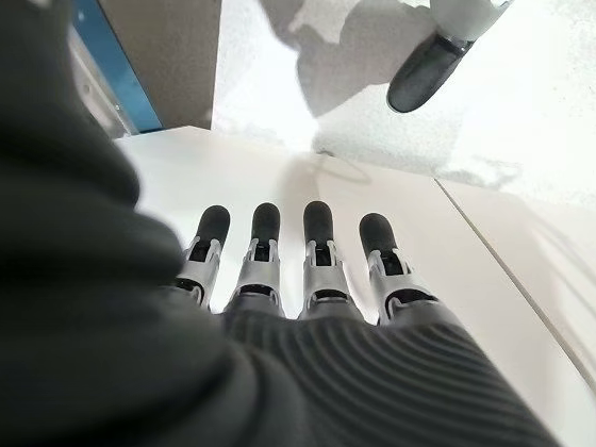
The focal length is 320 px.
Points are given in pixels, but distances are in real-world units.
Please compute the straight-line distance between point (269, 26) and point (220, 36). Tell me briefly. The distance separating point (269, 26) and point (220, 36) is roughly 9.1 cm.
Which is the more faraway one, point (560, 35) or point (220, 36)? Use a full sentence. Between point (220, 36) and point (560, 35), the one that lies farther from the camera is point (220, 36).
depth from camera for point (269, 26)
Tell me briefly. Looking through the camera, point (269, 26) is about 51.6 cm away.
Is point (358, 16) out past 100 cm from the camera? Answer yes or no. no
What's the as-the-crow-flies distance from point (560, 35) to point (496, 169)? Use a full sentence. The direct distance between point (560, 35) and point (496, 169) works out to 18.9 cm.
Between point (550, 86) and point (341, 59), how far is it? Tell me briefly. distance from point (341, 59) to point (550, 86) is roughly 29.5 cm
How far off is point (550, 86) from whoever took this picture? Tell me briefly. The range from the camera to point (550, 86) is 47.5 cm.
